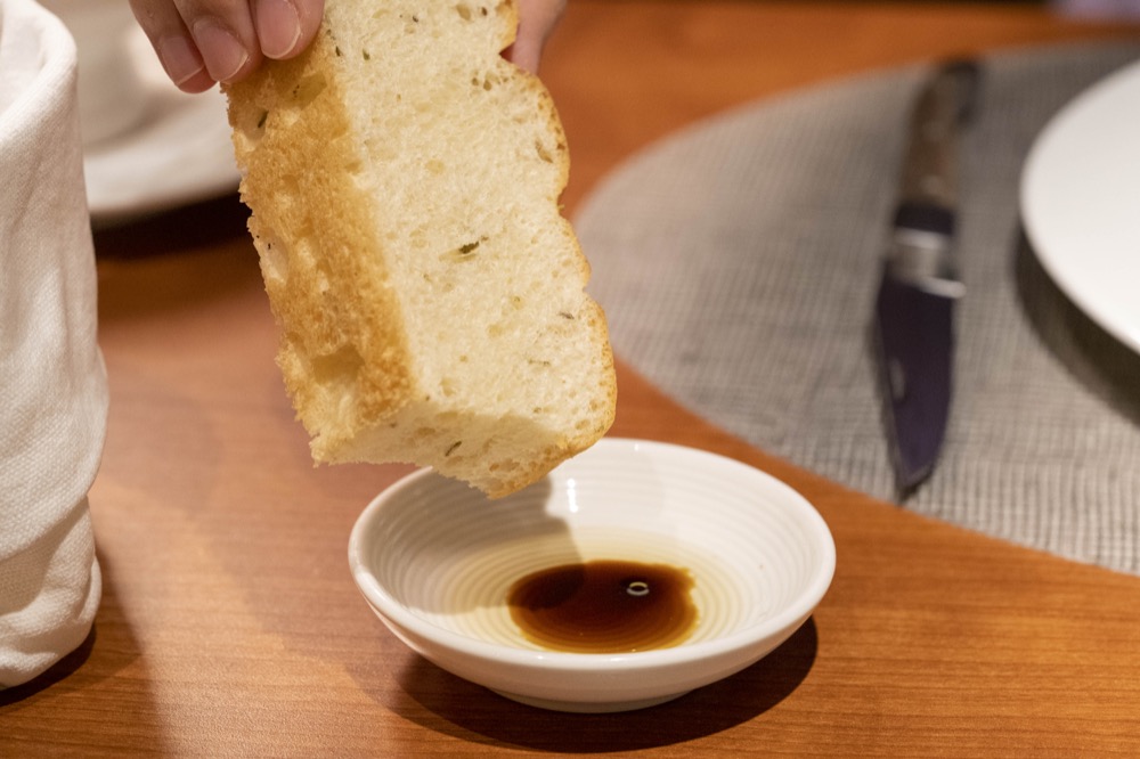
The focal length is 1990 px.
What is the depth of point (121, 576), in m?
0.467
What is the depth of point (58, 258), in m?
0.422
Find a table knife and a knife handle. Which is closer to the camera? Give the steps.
Table knife: pixel (922, 276), depth ≈ 57.7 cm
Knife handle: pixel (938, 135), depth ≈ 67.0 cm
Compare the depths: 57.7 < 67.0
Closer to the camera: table knife
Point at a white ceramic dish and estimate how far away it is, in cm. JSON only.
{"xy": [578, 521], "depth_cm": 46.5}
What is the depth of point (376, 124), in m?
0.418
